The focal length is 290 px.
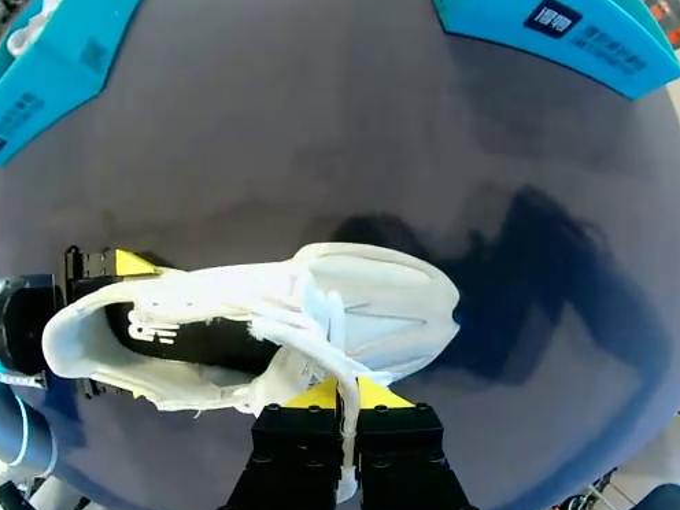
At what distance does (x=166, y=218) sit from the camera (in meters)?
0.224

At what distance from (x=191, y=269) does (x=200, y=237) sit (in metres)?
0.028

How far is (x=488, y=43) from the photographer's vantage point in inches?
8.83

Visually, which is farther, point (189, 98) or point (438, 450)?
point (189, 98)

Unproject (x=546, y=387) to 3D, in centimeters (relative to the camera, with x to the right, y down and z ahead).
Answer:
(21.8, 13.7, 22.3)

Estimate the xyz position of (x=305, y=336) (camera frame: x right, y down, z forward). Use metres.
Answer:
(-0.014, 0.032, 0.109)

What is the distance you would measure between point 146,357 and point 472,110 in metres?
0.356

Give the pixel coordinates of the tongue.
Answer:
[328, 325]

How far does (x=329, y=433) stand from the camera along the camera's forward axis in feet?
0.239

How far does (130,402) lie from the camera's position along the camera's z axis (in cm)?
22.3

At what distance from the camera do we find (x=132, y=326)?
0.181 meters

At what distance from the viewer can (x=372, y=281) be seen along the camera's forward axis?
169 millimetres

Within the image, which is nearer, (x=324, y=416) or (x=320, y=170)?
(x=324, y=416)

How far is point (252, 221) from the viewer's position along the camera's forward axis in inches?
8.82

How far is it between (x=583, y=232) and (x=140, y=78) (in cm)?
51.6

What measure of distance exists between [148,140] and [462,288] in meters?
0.325

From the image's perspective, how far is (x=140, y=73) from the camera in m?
0.224
